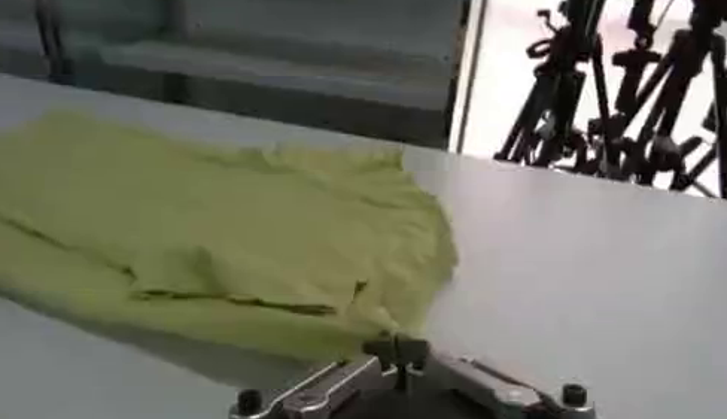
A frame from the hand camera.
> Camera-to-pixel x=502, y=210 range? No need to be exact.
about 19 in
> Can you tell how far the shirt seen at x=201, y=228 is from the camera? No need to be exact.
about 16 in
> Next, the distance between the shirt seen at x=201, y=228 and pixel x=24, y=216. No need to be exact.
about 6 in
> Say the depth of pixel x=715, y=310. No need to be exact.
about 14 in
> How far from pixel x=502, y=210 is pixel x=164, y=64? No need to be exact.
about 43 in
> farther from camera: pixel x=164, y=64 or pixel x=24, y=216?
pixel x=164, y=64
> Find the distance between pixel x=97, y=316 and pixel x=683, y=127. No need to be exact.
about 58 in
